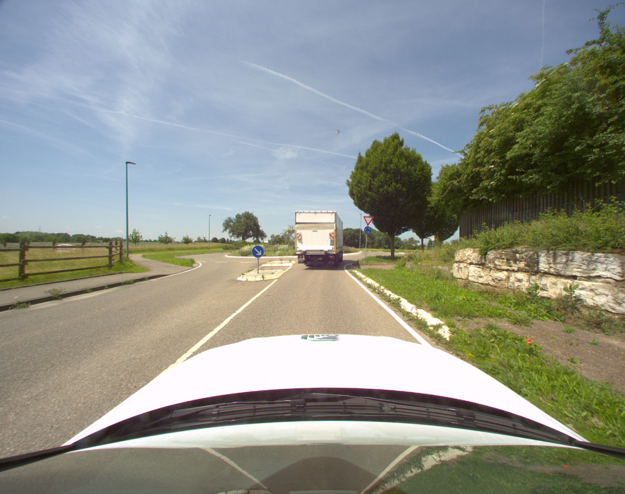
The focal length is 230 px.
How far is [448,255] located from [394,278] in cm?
257

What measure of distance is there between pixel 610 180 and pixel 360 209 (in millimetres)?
15716

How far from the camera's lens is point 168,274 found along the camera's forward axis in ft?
42.8

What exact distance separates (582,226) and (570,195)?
8.84 ft

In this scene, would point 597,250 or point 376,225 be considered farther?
point 376,225

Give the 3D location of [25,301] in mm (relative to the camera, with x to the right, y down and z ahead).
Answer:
(-7764, 1481, 6230)

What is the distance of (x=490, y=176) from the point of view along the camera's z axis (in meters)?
7.80

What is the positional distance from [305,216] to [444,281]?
28.2 ft

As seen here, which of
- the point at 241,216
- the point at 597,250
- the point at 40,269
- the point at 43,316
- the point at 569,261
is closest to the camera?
the point at 597,250

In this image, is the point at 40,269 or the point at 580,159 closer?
the point at 580,159

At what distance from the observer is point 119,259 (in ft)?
50.4

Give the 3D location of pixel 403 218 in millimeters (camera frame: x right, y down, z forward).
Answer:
(6767, -2113, 18352)

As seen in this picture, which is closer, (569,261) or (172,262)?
(569,261)

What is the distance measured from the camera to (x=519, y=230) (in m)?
6.13

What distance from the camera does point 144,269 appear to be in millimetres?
14434

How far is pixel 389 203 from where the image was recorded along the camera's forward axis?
18.0 meters

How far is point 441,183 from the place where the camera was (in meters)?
10.1

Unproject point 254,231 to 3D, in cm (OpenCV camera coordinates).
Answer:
(-2044, -441, 7681)

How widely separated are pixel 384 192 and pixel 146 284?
51.0 feet

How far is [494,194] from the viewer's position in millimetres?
7885

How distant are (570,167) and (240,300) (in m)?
9.35

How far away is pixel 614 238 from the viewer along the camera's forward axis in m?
4.07

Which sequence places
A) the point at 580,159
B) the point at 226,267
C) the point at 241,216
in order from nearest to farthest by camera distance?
the point at 580,159
the point at 226,267
the point at 241,216
